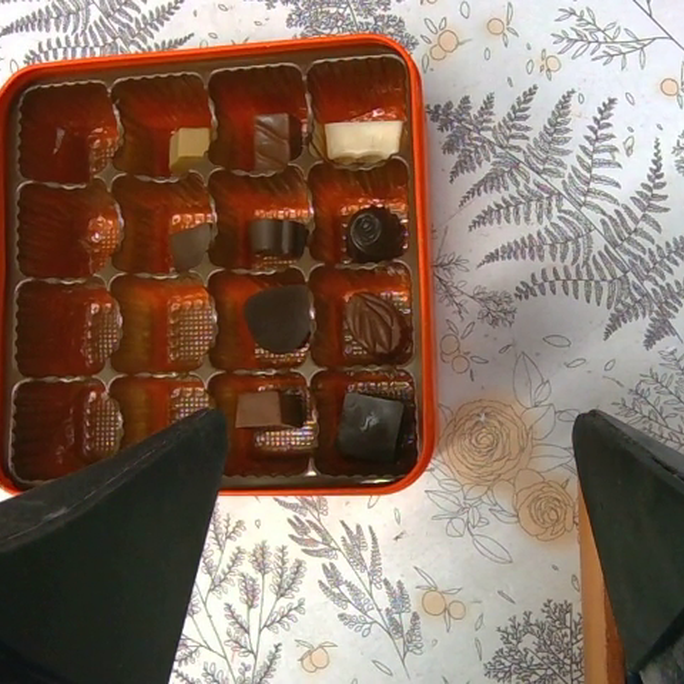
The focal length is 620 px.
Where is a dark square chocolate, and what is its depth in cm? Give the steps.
Position in the image: (372, 413)
Edges: (364, 458), (374, 396)
Apparent size = sqrt((374 - 364)**2 + (458 - 396)**2) = 63 px
Actual size ~ 2.7 cm
Distance = focal length * actual size / apparent size = 620 * 2.7 / 63 = 26.6 cm
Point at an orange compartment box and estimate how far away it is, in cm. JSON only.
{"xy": [146, 164], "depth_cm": 28.5}
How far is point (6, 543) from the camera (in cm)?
7.1
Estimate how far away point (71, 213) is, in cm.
29.0
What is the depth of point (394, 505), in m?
0.291
